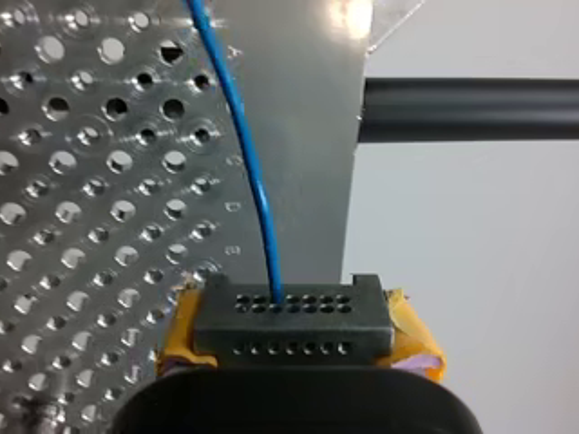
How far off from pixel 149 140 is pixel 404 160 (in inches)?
5.38

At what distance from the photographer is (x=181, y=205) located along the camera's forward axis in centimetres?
21.5

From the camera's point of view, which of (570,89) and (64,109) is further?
(570,89)

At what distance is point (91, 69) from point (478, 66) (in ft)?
0.58

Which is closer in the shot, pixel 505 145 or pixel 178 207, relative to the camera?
pixel 178 207

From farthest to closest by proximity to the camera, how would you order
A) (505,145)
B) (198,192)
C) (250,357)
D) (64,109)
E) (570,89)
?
(505,145) > (570,89) > (198,192) > (64,109) > (250,357)

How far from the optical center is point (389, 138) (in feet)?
0.83

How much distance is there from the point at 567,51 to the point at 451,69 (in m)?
0.06

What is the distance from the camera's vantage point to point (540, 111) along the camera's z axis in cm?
26.0

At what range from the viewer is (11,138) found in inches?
7.62

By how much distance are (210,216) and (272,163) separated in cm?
3.3

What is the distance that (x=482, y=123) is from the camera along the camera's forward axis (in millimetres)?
255

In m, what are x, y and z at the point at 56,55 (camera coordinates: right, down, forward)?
(-0.079, -0.055, 0.186)

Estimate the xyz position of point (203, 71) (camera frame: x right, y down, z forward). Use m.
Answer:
(-0.031, -0.052, 0.197)

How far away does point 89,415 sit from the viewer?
246 millimetres

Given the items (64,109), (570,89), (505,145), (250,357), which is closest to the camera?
(250,357)

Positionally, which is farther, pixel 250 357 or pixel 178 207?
pixel 178 207

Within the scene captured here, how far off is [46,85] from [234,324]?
0.13 meters

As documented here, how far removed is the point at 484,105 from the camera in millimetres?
255

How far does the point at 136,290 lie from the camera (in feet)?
0.74

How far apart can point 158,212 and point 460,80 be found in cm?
15.2

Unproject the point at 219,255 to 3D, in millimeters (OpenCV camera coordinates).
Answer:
(-29, 16, 227)

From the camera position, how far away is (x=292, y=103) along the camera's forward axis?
208mm
